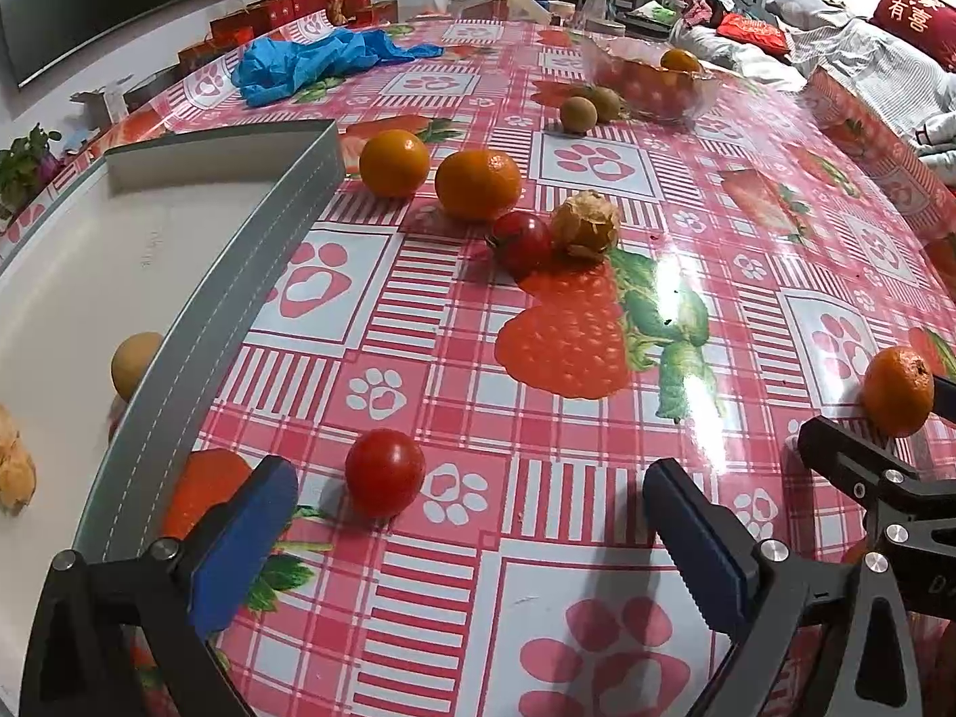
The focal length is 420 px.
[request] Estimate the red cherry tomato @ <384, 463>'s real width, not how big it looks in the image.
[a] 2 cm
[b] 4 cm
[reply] a
